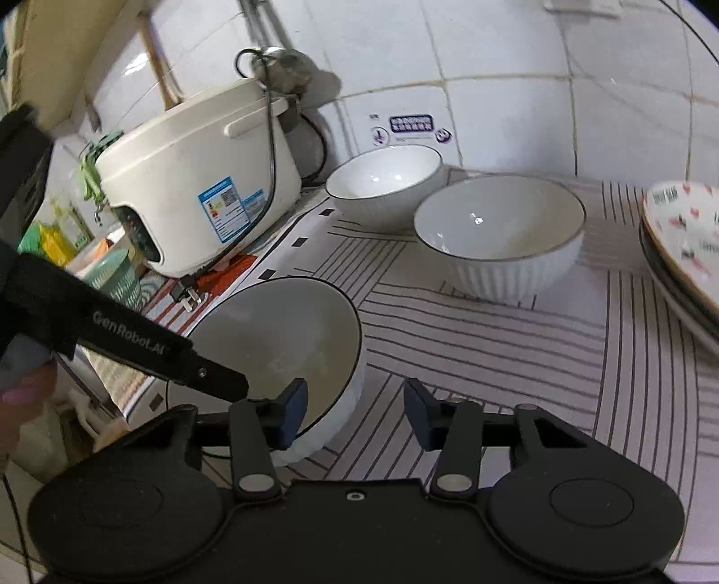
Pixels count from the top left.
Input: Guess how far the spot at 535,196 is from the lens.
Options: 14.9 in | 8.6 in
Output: 8.6 in
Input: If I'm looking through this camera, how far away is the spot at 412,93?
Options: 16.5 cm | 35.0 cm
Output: 35.0 cm
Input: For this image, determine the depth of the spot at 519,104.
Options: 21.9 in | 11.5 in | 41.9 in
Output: 11.5 in
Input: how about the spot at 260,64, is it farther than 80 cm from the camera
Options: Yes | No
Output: No
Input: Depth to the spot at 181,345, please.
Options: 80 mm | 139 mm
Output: 139 mm
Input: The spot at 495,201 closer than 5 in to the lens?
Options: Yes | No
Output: No
